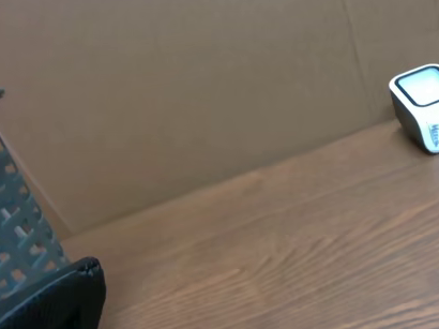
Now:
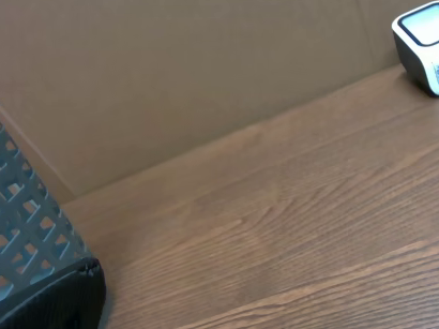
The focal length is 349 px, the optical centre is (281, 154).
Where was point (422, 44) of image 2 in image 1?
[417, 104]
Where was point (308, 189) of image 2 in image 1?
[307, 240]
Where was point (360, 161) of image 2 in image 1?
[358, 214]
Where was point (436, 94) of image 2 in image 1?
[430, 152]
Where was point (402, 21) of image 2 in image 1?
[398, 82]
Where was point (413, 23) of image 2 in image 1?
[409, 83]
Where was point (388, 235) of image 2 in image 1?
[384, 292]
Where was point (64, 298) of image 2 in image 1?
on the gripper
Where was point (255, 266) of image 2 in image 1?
[253, 318]
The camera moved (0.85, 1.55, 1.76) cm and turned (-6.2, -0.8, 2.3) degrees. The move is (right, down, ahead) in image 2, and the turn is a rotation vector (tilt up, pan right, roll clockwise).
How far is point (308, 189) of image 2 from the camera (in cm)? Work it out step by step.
In image 1: (307, 240)
Lens distortion: small
With the camera's turn undone = (307, 240) rotated by (6.2, 0.8, -2.3) degrees = (314, 200)
Shift in y = 200 - 189 = 11 px
Pixels from centre = 200 - 154 = 46 px
Depth = (focal length * move down - pixels from centre * move ahead) / shift = (349 * 1.55 - 46 * 1.76) / 11 = (540.95 - 80.96) / 11 = 459.99 / 11 = 41.8 cm
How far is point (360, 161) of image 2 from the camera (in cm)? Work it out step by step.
In image 1: (358, 214)
Lens distortion: small
With the camera's turn undone = (358, 214) rotated by (6.2, 0.8, -2.3) degrees = (364, 173)
Shift in y = 173 - 161 = 12 px
Pixels from centre = 173 - 154 = 19 px
Depth = (focal length * move down - pixels from centre * move ahead) / shift = (349 * 1.55 - 19 * 1.76) / 12 = (540.95 - 33.44) / 12 = 507.51 / 12 = 42.3 cm
